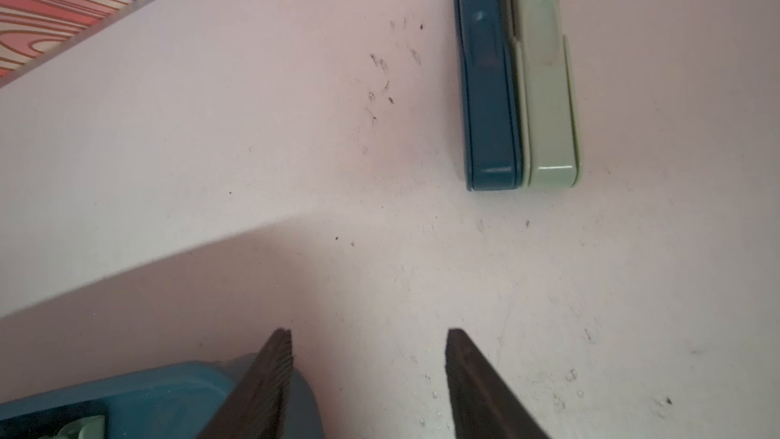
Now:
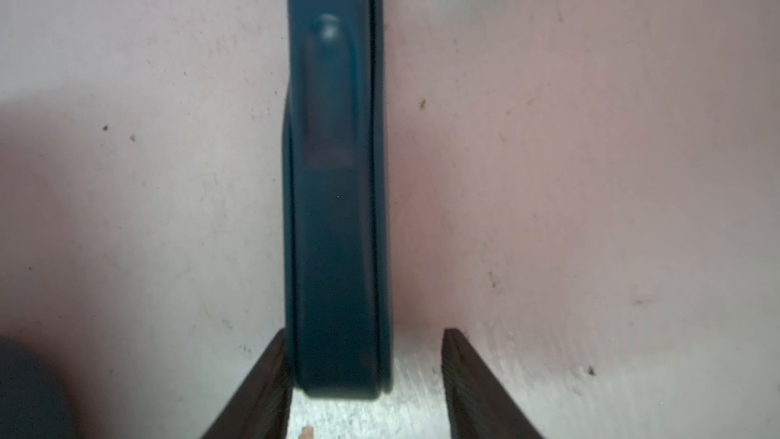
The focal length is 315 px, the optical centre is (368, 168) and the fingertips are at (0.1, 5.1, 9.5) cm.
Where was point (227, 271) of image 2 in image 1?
[412, 325]
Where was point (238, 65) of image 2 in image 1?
[413, 202]
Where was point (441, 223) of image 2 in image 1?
[547, 297]
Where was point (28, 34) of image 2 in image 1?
[293, 187]
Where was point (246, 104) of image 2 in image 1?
[419, 224]
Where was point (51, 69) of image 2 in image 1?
[305, 205]
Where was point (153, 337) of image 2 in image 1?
[367, 367]
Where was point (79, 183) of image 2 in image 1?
[321, 270]
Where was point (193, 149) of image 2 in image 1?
[388, 250]
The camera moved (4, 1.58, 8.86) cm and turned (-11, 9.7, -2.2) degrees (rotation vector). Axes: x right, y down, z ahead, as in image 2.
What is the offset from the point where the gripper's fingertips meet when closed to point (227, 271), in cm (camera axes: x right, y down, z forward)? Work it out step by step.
Same point in image 1: (412, 325)
Lens distortion: small
Without the rotation = (412, 325) rotated by (11, -9.7, 2.2) degrees = (353, 255)
Shift in x = 353 - 227 = 126 px
Pixels from centre = 353 - 368 = -15 px
Depth = (focal length · move right - pixels from centre · move ahead) / shift = (315 · 4 - (-15) · 8.86) / 126 = (1260 - (-132.9)) / 126 = 1392.9 / 126 = 11.1 cm
Right of the camera ≈ -5.0 cm
Down from the camera ≈ 3.4 cm
Offset = (right, down, depth) - fingertips = (-5.0, 3.4, 11.1) - (0.1, 5.1, 9.5) = (-5.1, -1.7, 1.6) cm
If I closed now, would that point be between the fingertips? no
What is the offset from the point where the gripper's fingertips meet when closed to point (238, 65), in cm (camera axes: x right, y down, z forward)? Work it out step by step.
Same point in image 1: (413, 202)
Lens distortion: small
Without the rotation = (413, 202) rotated by (11, -9.7, 2.2) degrees = (359, 142)
Shift in x = 359 - 238 = 121 px
Pixels from centre = 359 - 368 = -9 px
Depth = (focal length · move right - pixels from centre · move ahead) / shift = (315 · 4 - (-9) · 8.86) / 121 = (1260 - (-79.74)) / 121 = 1339.74 / 121 = 11.1 cm
Right of the camera ≈ -4.6 cm
Down from the camera ≈ -3.4 cm
Offset = (right, down, depth) - fingertips = (-4.6, -3.4, 11.1) - (0.1, 5.1, 9.5) = (-4.7, -8.5, 1.6) cm
If I closed now, would that point be between the fingertips? no
